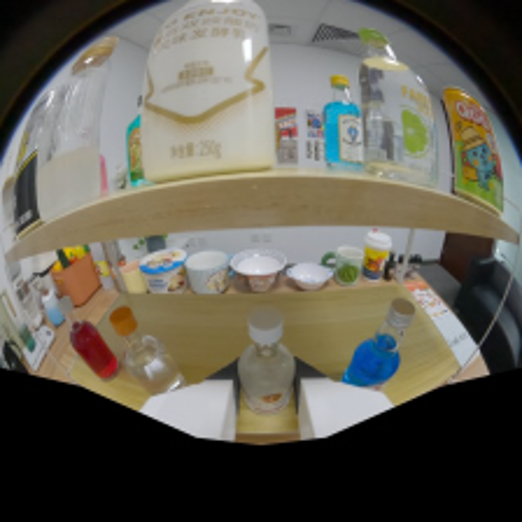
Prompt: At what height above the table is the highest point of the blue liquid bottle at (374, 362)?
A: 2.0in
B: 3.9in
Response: B: 3.9in

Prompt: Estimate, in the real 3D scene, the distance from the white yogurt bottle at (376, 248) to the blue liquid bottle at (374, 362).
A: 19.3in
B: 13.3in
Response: A: 19.3in

